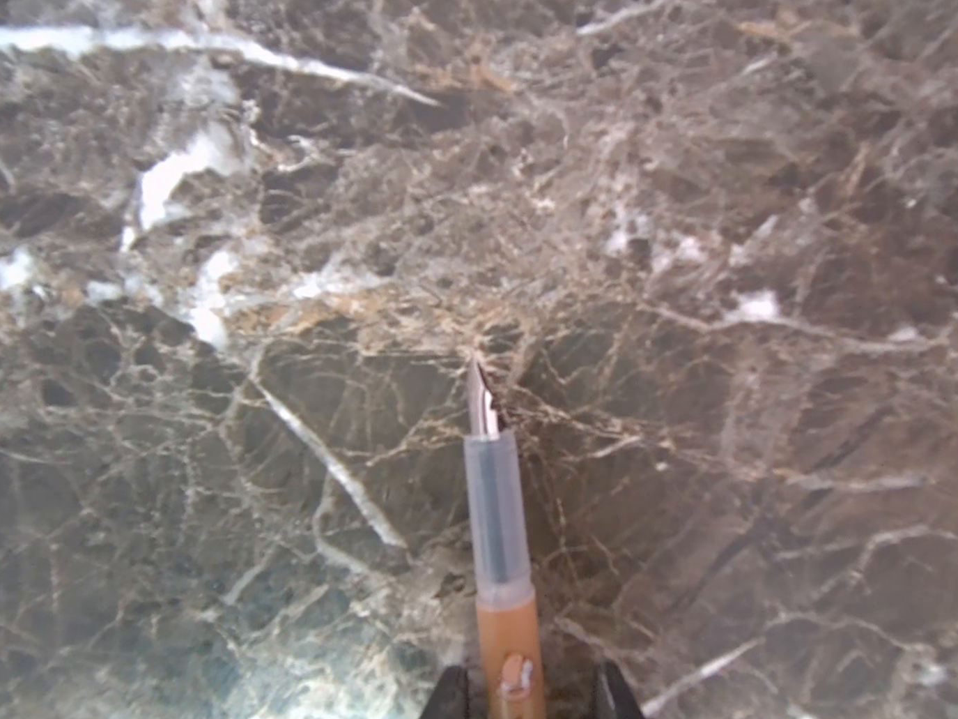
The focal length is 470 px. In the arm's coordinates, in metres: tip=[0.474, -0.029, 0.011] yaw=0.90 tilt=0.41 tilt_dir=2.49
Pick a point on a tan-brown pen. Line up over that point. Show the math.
Tan-brown pen: pixel (507, 603)
Going straight down, the gripper lands at: (523, 653)
Offset right in the image: about -0.004 m
Offset up in the image: about 0.011 m
Image right, in the arm's axes = (cos(yaw), sin(yaw)) = (cos(0.90), sin(0.90)) = (0.622, 0.783)
Image up, in the arm's axes = (-sin(yaw), cos(yaw)) = (-0.783, 0.622)
Move = offset right * image right + offset up * image up = -0.004 * (0.622, 0.783) + 0.011 * (-0.783, 0.622) = (-0.011, 0.004) m
Target = tip + move = (0.474, -0.029) + (-0.011, 0.004) = (0.463, -0.025) m
Length of the move = sqrt((-0.011)^2 + 0.004^2) = 0.012 m
Lined up already (within 0.02 m)? 0.012 < 0.02, so yes
